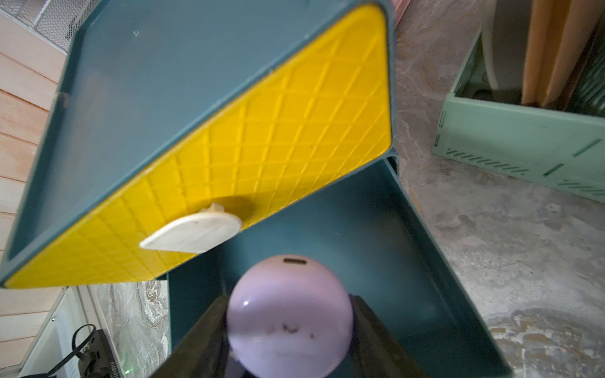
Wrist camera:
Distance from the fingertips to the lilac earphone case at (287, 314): 0.025m.
